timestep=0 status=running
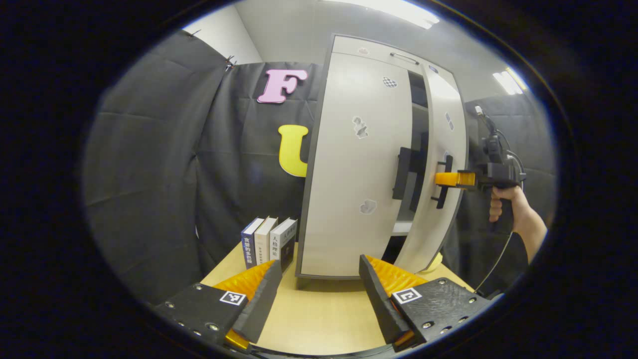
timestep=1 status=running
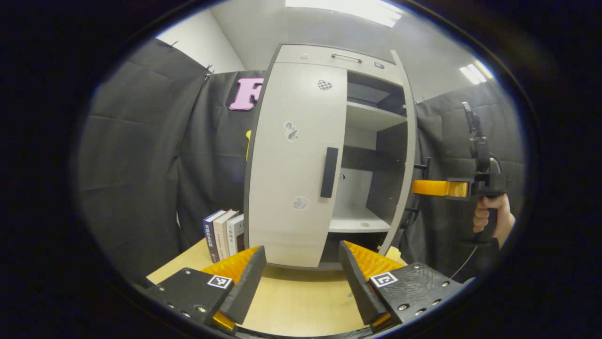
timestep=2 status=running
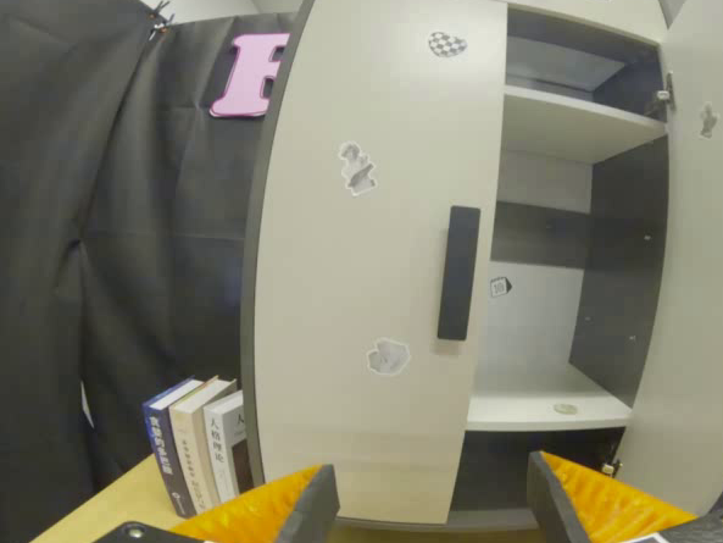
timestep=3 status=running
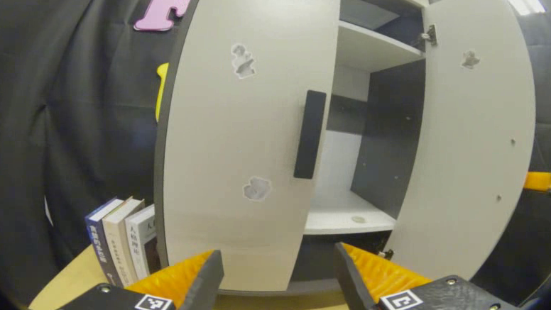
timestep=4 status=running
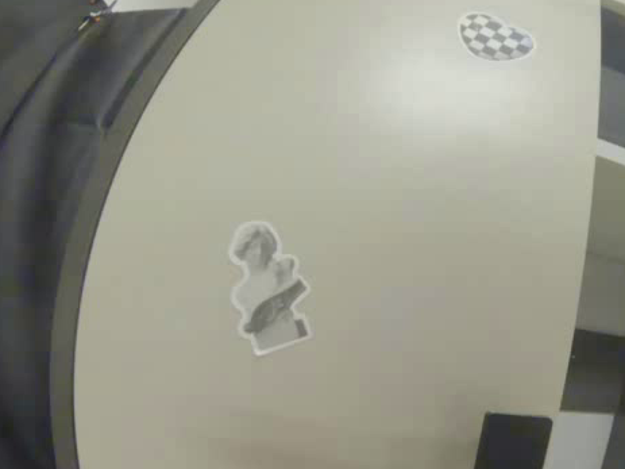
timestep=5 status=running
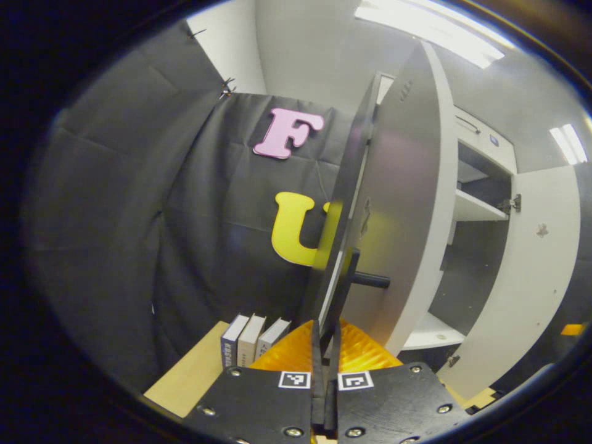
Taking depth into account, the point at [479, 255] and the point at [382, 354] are 26.9 inches apart.
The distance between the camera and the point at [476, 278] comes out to 17.4 inches.
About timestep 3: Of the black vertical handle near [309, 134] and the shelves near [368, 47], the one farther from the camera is the shelves.
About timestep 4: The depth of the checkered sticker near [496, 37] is 9.3 inches.
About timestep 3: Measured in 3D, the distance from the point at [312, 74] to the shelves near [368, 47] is 9.4 inches.
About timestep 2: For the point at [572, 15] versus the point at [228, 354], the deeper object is the point at [228, 354].
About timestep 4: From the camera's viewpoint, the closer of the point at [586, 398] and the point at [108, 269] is the point at [108, 269].
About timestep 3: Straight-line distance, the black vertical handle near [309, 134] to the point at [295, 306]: 22.1 inches.
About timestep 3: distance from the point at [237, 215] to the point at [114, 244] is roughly 13.2 inches
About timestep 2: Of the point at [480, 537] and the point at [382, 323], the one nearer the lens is the point at [382, 323].
